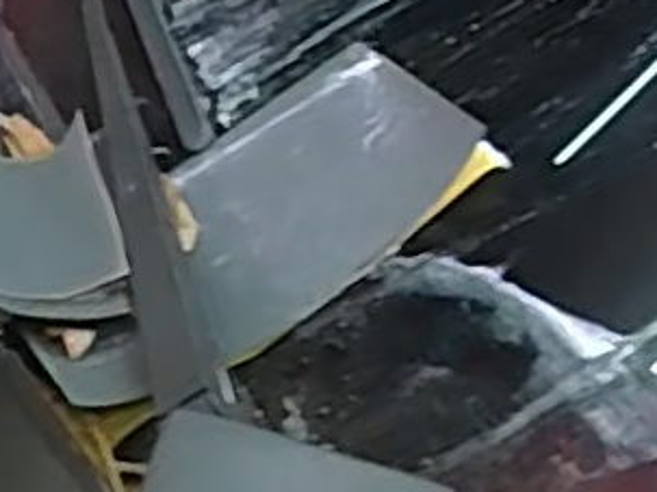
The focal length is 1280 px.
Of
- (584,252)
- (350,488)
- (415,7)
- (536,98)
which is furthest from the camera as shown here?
(415,7)

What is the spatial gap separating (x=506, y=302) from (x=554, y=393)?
0.050m

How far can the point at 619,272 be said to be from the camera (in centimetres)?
52.7

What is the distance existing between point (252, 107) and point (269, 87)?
1.6 centimetres

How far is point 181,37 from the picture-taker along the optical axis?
766 mm

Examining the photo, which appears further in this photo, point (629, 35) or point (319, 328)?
point (629, 35)

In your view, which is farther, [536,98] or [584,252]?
[536,98]

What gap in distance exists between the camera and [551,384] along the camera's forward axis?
1.668ft

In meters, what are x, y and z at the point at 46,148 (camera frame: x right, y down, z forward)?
(-0.161, -0.056, 0.722)

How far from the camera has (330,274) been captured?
1.900 feet

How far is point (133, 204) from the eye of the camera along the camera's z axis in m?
0.618

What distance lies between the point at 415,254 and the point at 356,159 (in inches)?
2.67

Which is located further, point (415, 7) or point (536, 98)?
point (415, 7)

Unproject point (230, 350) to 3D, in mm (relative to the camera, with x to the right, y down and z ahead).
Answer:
(-44, 46, 570)

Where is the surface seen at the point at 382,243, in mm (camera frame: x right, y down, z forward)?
(24, -1, 581)

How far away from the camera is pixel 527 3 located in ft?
2.188

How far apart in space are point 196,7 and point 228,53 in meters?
0.065

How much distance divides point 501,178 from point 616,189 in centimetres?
5.5

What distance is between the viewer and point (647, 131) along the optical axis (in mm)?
578

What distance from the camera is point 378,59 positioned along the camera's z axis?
2.173ft

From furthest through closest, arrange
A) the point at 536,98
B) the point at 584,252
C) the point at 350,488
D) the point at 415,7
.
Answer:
the point at 415,7 > the point at 536,98 > the point at 584,252 > the point at 350,488

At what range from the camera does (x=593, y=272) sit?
0.533 metres
